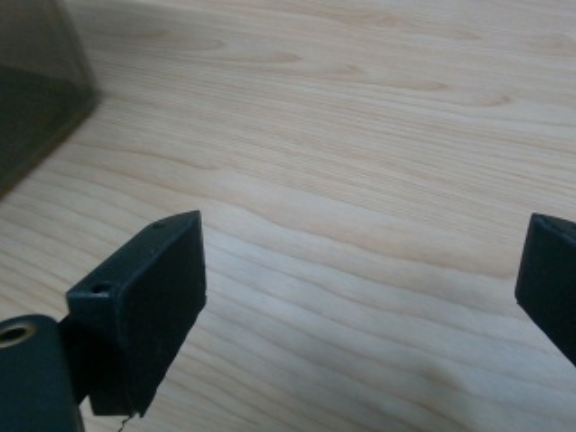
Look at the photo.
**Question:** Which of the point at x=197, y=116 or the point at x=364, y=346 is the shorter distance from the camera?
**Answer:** the point at x=364, y=346

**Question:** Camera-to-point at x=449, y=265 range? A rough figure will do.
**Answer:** 138 millimeters

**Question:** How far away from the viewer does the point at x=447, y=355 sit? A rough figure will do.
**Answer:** 120 millimeters

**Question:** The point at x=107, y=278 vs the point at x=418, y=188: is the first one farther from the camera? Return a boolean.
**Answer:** false

